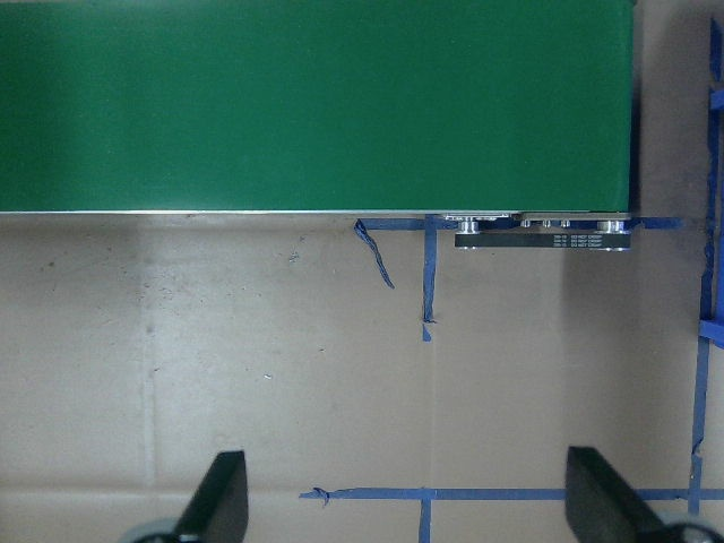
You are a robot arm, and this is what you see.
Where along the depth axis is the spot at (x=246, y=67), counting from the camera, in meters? 0.375 meters
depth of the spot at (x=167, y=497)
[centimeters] 47.1 centimeters
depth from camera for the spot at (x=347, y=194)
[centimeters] 37.9 centimeters
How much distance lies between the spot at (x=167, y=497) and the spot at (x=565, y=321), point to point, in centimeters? 38.4 centimeters
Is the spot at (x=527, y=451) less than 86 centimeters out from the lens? yes
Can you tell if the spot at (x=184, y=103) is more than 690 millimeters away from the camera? no
